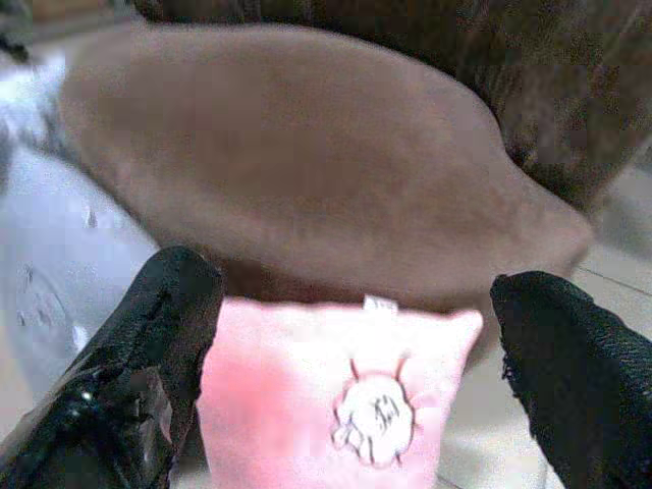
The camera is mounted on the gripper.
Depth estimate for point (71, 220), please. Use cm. 39.0
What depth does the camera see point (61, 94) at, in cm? 55.3
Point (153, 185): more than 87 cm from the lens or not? no
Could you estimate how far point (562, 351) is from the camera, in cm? 7.5
